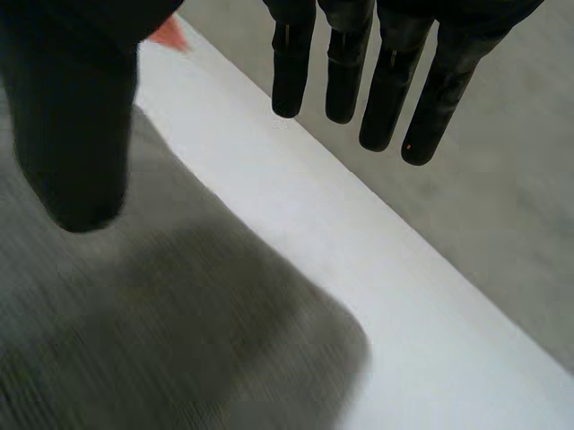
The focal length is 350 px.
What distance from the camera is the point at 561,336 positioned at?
56.7 cm

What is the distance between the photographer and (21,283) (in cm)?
17.1

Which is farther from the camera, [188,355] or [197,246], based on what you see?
[197,246]

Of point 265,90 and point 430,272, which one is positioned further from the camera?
point 265,90

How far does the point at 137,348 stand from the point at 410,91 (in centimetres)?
59.7

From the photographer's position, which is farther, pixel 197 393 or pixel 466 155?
pixel 466 155

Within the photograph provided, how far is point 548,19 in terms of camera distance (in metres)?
0.511

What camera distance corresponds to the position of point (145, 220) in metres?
0.247

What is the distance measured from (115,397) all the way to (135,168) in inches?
6.90

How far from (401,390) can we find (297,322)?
0.345 feet

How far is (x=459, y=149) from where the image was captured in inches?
23.41

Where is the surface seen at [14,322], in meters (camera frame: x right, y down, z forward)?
(-0.122, 0.050, 0.158)

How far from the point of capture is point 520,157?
0.555 m

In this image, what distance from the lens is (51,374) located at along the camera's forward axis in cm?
15.3

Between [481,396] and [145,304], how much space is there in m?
0.336

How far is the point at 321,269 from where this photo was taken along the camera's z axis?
34.5 cm

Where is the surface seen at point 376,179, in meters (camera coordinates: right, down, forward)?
(0.176, -0.062, 0.672)

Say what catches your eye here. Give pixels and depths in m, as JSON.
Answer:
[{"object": "grey towel", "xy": [108, 322], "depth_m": 0.182}]
